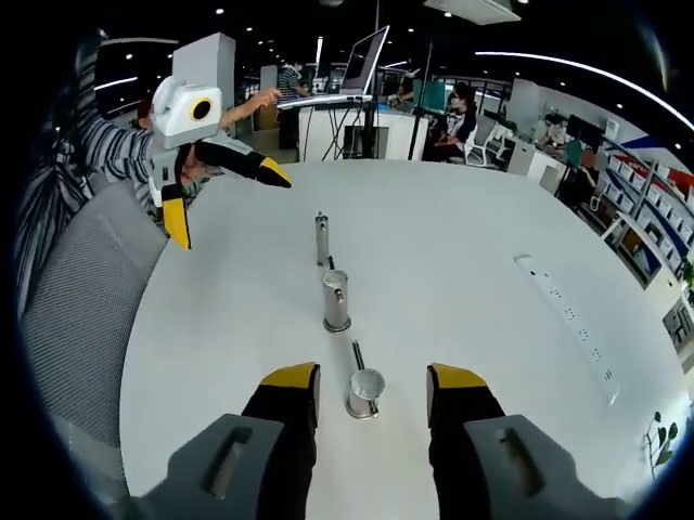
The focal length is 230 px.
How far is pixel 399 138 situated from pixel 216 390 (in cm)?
214.4

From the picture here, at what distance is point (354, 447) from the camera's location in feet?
0.443

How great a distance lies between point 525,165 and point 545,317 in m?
3.277

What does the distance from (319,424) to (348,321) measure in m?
0.102

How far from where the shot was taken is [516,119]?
10.960 feet

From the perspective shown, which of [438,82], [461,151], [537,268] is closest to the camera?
[537,268]

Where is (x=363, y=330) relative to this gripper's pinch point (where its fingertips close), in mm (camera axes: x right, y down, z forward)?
(-2, 2, 92)

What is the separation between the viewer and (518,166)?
2.471m

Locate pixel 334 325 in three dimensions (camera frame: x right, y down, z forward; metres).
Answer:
(-0.025, 0.056, 0.208)

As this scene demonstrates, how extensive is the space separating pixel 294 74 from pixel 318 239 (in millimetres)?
3728

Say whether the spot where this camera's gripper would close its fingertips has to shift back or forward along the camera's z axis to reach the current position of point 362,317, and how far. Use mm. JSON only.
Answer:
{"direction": "forward", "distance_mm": 102}

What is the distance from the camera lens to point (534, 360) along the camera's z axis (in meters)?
0.190

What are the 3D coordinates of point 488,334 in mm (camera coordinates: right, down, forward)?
(140, 76, 218)

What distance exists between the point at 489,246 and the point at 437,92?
1652 mm

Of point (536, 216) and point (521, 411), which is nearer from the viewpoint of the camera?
point (521, 411)

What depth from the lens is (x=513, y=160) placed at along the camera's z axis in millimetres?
2555

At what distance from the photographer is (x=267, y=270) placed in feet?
0.868

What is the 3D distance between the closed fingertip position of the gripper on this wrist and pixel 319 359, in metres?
0.081

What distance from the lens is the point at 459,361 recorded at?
195mm

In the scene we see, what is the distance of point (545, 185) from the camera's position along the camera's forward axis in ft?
8.315

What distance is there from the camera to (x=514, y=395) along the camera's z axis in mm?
162

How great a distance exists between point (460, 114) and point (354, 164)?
1994 mm

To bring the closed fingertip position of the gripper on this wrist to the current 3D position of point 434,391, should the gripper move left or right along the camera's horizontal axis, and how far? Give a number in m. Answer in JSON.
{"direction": "right", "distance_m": 0.027}

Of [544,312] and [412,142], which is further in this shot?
[412,142]

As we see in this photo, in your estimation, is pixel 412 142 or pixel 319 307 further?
pixel 412 142

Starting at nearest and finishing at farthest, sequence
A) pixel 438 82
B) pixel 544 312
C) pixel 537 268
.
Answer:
pixel 544 312 → pixel 537 268 → pixel 438 82

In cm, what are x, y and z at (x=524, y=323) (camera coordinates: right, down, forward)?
(20.3, 7.2, 22.8)
